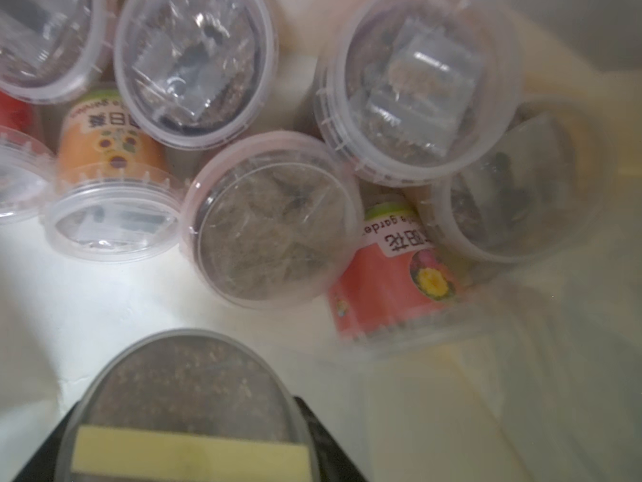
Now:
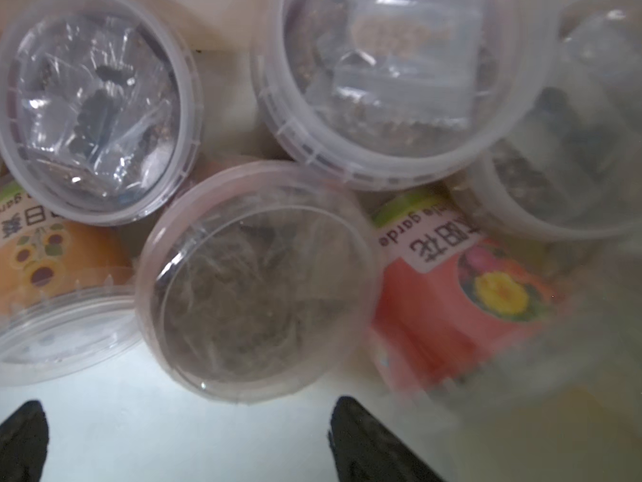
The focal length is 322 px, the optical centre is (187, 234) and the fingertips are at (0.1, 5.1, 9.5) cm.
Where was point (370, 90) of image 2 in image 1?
[391, 112]
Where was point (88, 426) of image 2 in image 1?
[99, 312]
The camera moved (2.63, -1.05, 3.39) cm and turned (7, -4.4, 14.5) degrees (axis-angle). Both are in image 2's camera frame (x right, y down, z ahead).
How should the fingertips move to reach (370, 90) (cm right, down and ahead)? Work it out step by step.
Match in image 1: (391, 112)
Lens distortion: small, but non-square pixels can throw off triangulation
Estimated depth: about 9.2 cm
Right of the camera: about 5.3 cm
Down from the camera: about -3.9 cm
Offset = (right, down, depth) - fingertips = (5.3, -3.9, 9.2) - (0.1, 5.1, 9.5) = (5.2, -9.0, -0.3) cm
Between the fingers? no
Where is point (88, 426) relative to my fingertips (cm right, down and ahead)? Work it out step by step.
Match in image 1: (99, 312)
Lens distortion: small
With the camera's turn undone = (99, 312) rotated by (-7, 4.4, -14.5) degrees = (150, 370)
Parallax in x = 150 - 88 = 62 px
Pixels from centre = 150 - 187 = -37 px
Depth = (focal length * move right - pixels from centre * move ahead) / parallax = (322 * 2.63 - (-37) * 3.39) / 62 = (846.86 - (-125.43)) / 62 = 972.29 / 62 = 15.7 cm
Right of the camera: about -4.8 cm
Down from the camera: about 8.8 cm
Offset = (right, down, depth) - fingertips = (-4.8, 8.8, 15.7) - (0.1, 5.1, 9.5) = (-4.9, 3.7, 6.2) cm
Between the fingers? no
